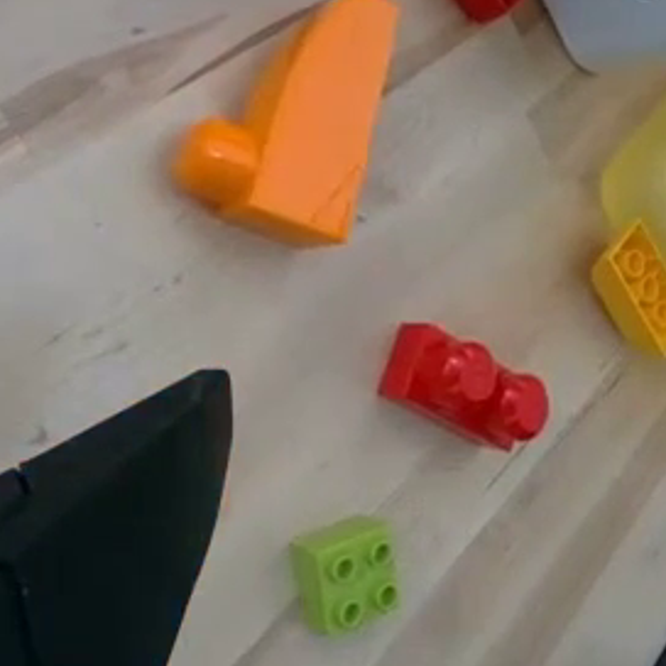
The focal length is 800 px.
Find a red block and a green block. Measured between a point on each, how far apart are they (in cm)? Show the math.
Red block: pixel (461, 380), depth ≈ 29.8 cm
Green block: pixel (351, 571), depth ≈ 28.1 cm
Offset in the image plane ≈ 7.7 cm
Depth offset = 29.8 − 28.1 = 1.7 cm
Distance = √(offset in the image plane² + depth offset²) = √(7.7² + 1.7²) = 7.9 cm
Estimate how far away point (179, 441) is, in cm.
8.8
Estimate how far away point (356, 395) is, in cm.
31.2
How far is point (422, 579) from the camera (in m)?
0.326
